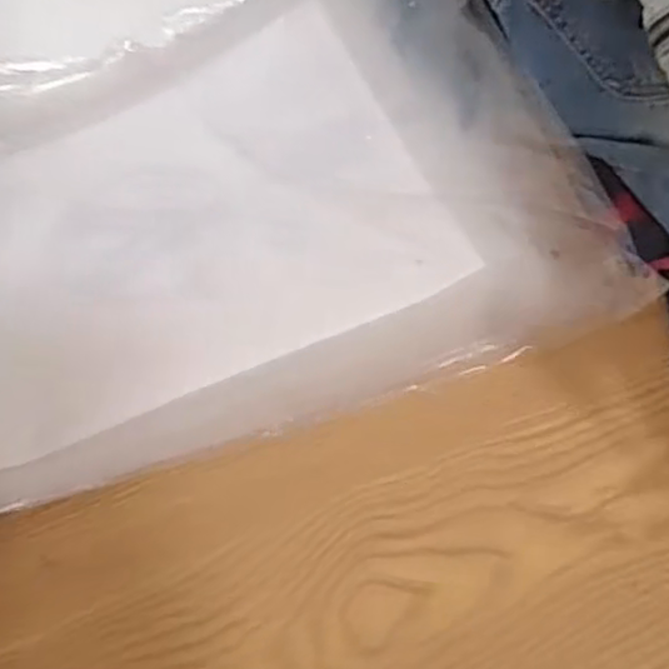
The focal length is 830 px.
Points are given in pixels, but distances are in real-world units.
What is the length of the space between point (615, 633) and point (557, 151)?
13.10 inches

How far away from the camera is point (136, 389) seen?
0.572 meters

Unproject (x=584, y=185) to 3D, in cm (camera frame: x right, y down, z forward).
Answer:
(17.8, -10.5, 57.1)

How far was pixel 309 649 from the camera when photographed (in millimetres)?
449

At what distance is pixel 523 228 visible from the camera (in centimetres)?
57.1

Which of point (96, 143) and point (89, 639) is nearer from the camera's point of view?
point (89, 639)

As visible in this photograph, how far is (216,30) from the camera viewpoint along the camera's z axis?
2.332 ft

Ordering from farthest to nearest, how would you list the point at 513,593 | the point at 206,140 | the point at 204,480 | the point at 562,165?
the point at 206,140, the point at 562,165, the point at 204,480, the point at 513,593

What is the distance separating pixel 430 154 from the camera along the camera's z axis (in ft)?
2.028

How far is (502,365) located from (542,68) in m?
0.237

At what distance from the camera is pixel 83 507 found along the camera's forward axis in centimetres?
52.0

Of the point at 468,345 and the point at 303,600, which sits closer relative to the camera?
the point at 303,600

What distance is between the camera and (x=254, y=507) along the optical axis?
501mm

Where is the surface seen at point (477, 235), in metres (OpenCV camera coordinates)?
(0.102, -0.069, 0.577)

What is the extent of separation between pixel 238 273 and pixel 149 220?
8.7cm

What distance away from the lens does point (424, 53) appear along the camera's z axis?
65.0 centimetres

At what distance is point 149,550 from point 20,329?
0.660 ft

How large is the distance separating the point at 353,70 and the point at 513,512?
375 mm

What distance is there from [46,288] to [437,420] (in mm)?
306

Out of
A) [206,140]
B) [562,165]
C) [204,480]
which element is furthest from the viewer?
[206,140]

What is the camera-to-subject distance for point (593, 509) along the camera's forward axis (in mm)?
462

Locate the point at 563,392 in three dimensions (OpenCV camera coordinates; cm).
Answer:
(14.4, 3.6, 50.6)

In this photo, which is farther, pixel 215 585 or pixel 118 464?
pixel 118 464
